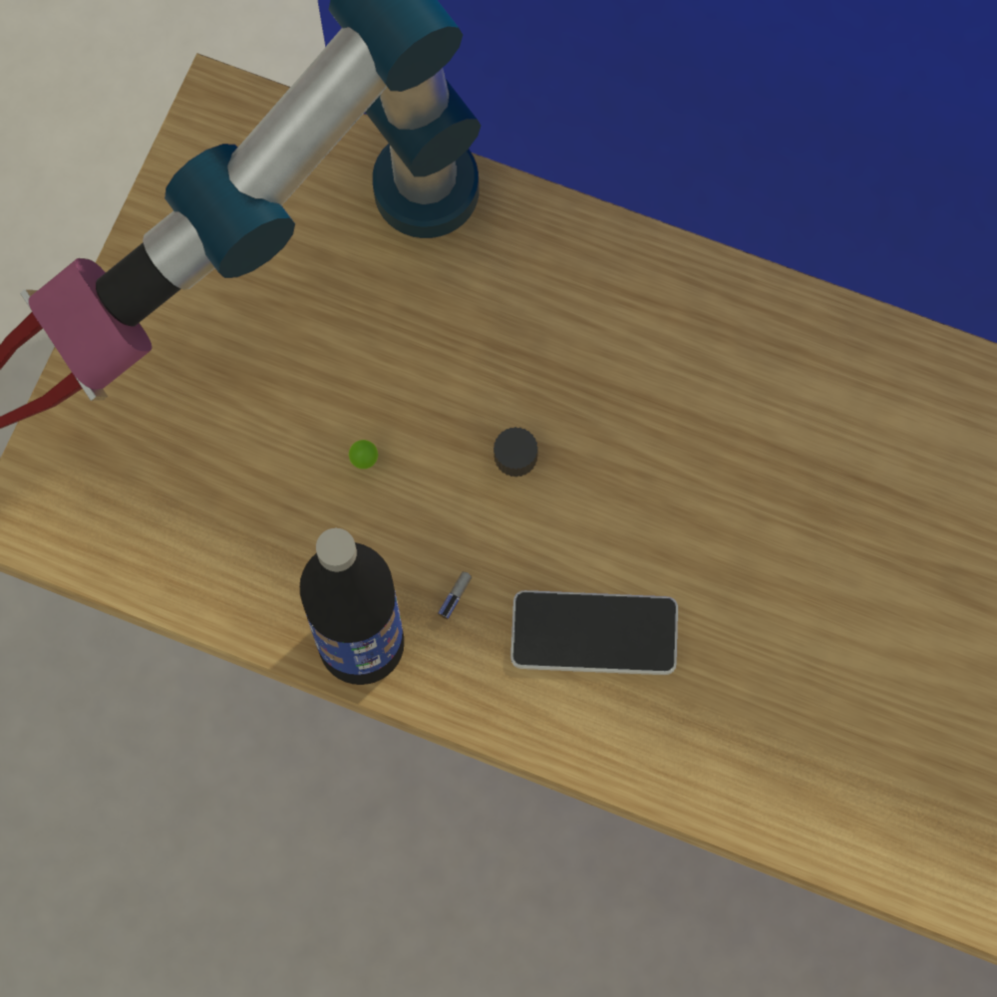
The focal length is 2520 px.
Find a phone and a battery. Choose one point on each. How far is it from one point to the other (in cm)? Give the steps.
Phone: at (594, 632), depth ~ 220.5 cm
Battery: at (455, 595), depth ~ 221.5 cm
Gap in the image plane ~ 12.7 cm
Depth gap = 221.5 - 220.5 = 1.0 cm
Straight-line distance = sqrt(gap in the image plane**2 + depth gap**2) = sqrt(12.7**2 + 1.0**2) = 12.7 cm
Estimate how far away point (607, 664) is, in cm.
219.6
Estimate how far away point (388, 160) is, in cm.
231.4
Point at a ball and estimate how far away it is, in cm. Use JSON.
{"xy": [363, 454], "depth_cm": 223.9}
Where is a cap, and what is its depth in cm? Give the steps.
Position in the image: (515, 452)
Opposite edges: (515, 427), (515, 477)
Size in the image = 477 - 427 = 50 px
Physical size ~ 4.5 cm
Depth = focal length * physical size / size in the image = 2520 * 4.5 / 50 = 226.8 cm
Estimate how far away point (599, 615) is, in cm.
221.0
